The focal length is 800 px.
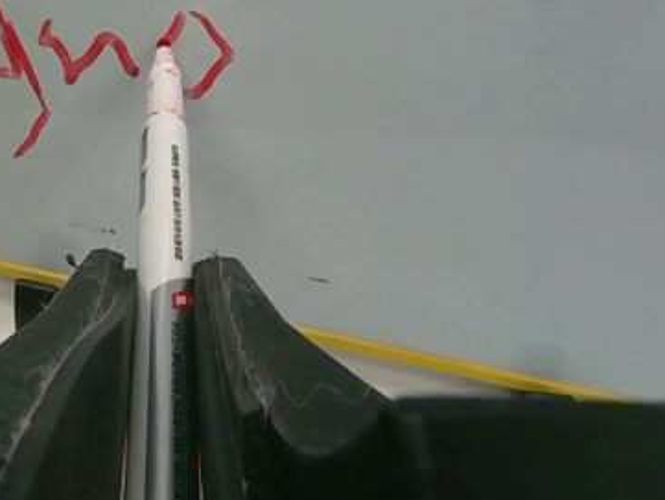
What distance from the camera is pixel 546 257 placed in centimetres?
22.5

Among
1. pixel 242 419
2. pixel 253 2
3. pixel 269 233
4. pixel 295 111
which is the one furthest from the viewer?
pixel 269 233

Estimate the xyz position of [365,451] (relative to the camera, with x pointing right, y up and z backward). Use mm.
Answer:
(1, -9, -38)

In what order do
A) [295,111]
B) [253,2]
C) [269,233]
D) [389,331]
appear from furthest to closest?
[389,331] > [269,233] > [295,111] > [253,2]

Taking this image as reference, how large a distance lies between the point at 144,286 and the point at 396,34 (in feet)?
0.282

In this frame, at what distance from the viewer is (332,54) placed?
18.5cm

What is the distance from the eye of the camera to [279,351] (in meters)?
0.096

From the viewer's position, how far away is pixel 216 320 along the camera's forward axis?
106mm

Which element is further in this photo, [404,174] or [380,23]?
[404,174]

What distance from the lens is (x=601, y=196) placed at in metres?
0.210

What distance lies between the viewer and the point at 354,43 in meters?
0.183

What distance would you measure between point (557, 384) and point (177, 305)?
0.163 metres

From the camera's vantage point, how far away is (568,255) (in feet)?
0.735

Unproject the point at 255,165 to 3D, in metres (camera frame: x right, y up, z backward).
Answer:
(-0.021, 0.022, -0.209)

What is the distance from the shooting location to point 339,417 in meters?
0.076

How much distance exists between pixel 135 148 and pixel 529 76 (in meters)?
0.099

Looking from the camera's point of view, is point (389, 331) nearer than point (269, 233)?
No

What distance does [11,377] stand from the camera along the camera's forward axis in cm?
8.1

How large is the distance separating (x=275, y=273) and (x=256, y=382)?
0.501 feet

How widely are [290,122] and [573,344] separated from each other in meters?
0.108

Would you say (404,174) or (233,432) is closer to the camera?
(233,432)

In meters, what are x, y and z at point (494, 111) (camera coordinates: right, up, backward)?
(0.037, 0.032, -0.194)

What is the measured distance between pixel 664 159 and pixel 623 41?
1.35 inches
